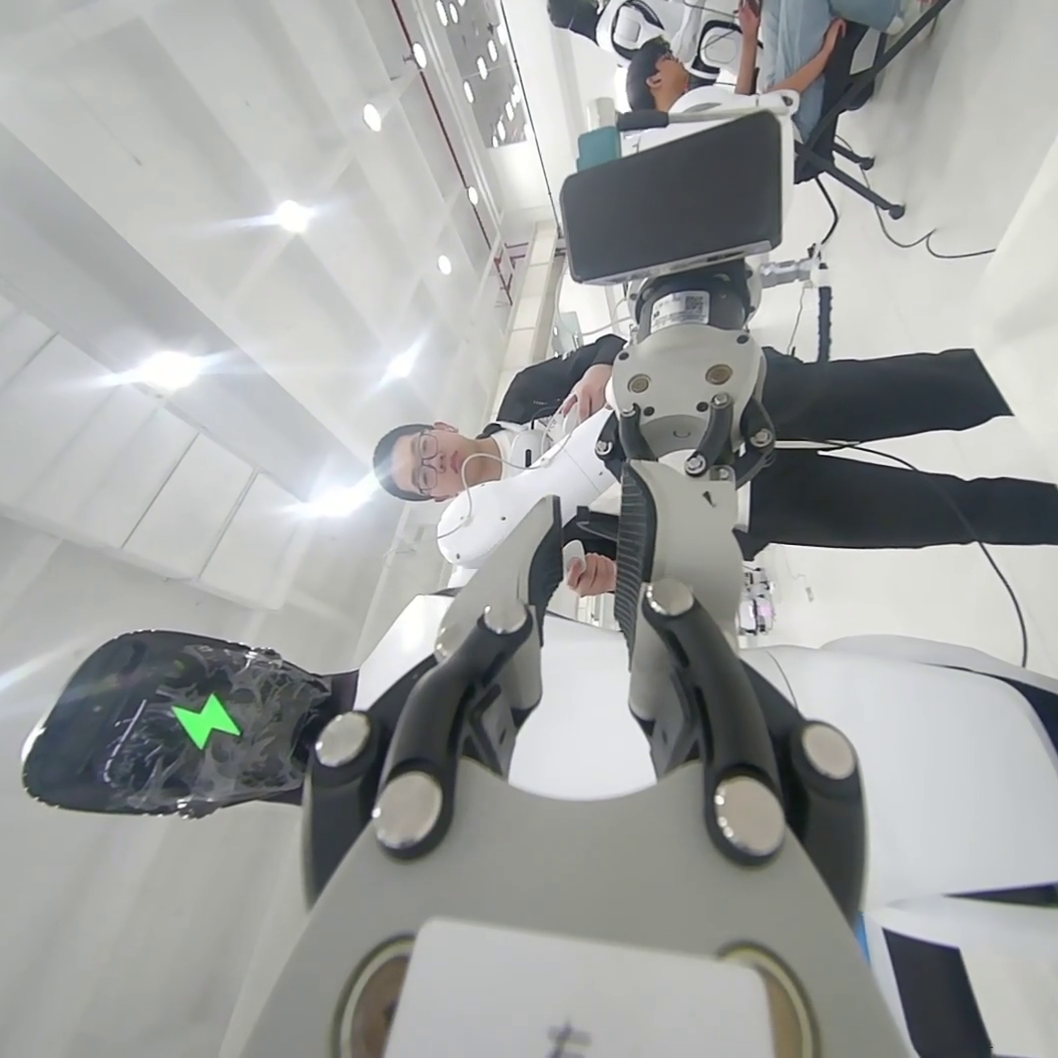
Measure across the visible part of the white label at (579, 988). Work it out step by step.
Physical size ~ 3.6 cm
Endpoints: (404, 988), (763, 988)
Size in the image = 763 - 404 = 359 px
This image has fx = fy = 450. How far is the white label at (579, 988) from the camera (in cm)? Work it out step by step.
Distance from the camera = focal length * physical size / size in the image = 450 * 3.6 / 359 = 4.5 cm
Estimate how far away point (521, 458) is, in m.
0.945
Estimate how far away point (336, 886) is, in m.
0.053
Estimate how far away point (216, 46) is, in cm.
343.6
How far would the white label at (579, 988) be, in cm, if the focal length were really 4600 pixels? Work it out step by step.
Distance from the camera = focal length * physical size / size in the image = 4600 * 3.6 / 359 = 46.1 cm
